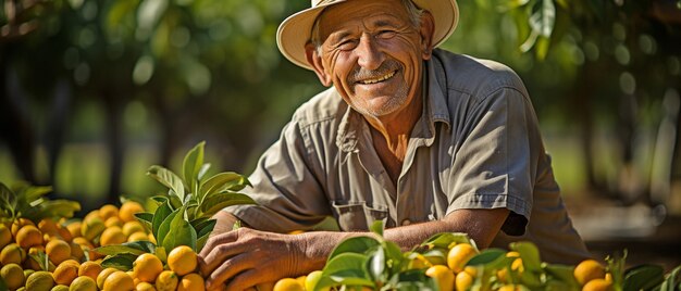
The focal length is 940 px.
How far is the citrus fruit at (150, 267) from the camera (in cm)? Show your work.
Edges: (133, 268), (163, 268)
Actual size ~ 7.9 cm
Size in pixels = 163 - 133 = 30 px
Depth = focal length * actual size / size in pixels = 940 * 7.9 / 30 = 247.5 cm
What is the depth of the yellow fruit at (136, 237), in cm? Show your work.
Edges: (127, 238), (148, 236)
Actual size ~ 6.8 cm
Size in pixels = sqrt((148 - 127)**2 + (238 - 236)**2) = 21 px
Depth = focal length * actual size / size in pixels = 940 * 6.8 / 21 = 304.4 cm
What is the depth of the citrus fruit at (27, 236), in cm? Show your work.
Edges: (15, 237), (42, 236)
Actual size ~ 8.7 cm
Size in pixels = sqrt((42 - 15)**2 + (237 - 236)**2) = 27 px
Depth = focal length * actual size / size in pixels = 940 * 8.7 / 27 = 302.9 cm
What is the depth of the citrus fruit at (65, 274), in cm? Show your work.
Edges: (52, 273), (77, 273)
Actual size ~ 6.9 cm
Size in pixels = 77 - 52 = 25 px
Depth = focal length * actual size / size in pixels = 940 * 6.9 / 25 = 259.4 cm
